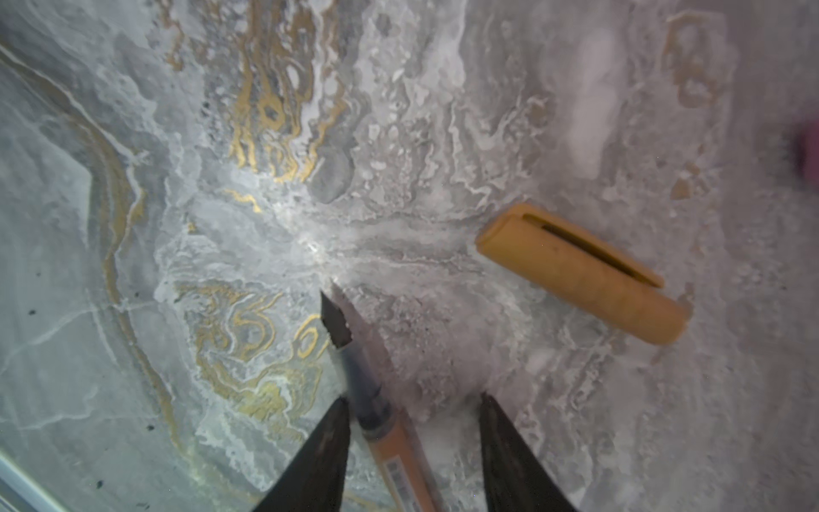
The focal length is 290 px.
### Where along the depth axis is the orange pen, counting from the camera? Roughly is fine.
Approx. 0.09 metres

